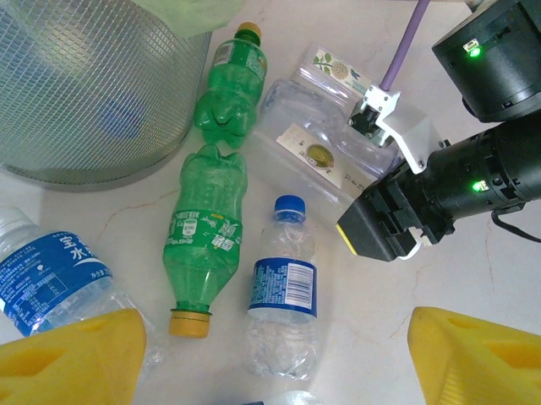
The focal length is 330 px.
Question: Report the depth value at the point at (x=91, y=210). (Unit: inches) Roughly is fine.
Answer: 12 inches.

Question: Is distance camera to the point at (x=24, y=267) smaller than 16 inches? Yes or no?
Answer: Yes.

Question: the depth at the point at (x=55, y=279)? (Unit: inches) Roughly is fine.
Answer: 8 inches.

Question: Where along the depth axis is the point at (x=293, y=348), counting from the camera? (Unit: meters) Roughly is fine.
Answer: 0.29 meters.

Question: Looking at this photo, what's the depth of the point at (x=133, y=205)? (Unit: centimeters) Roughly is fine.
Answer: 31 centimeters.

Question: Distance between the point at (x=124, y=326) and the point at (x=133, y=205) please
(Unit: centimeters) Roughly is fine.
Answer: 24 centimeters.

